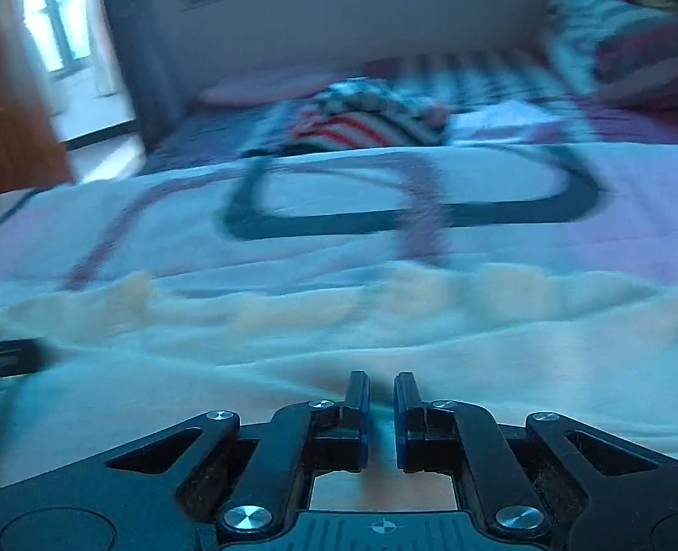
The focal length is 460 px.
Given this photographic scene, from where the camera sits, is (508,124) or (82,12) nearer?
(508,124)

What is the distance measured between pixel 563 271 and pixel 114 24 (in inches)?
77.40

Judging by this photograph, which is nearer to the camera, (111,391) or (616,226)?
(111,391)

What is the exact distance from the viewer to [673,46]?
82.2 centimetres

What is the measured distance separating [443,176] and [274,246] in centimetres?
11.8

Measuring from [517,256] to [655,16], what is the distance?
1.145 metres

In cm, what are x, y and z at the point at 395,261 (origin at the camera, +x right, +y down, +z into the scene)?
(2.8, -0.7, 23.5)

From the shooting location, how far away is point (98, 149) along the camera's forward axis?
3.333m

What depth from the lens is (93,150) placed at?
10.994 feet

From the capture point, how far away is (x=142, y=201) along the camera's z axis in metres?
0.357

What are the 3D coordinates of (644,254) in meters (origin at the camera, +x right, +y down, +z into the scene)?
(0.154, -0.011, 0.198)

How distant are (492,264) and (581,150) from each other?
152 mm

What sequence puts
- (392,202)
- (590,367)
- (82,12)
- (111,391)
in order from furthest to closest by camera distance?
(82,12) → (392,202) → (111,391) → (590,367)

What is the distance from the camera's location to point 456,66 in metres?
1.411

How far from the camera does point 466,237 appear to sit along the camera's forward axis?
238 millimetres

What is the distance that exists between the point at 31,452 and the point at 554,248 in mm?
275

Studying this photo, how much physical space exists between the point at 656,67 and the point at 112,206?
3.888 feet

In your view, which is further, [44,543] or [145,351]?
[145,351]

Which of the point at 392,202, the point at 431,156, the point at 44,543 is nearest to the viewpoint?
the point at 44,543

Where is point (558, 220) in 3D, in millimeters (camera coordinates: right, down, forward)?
(120, -30, 232)

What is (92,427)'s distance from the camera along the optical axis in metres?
0.178

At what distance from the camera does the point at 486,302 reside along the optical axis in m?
0.194

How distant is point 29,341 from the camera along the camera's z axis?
0.700 feet
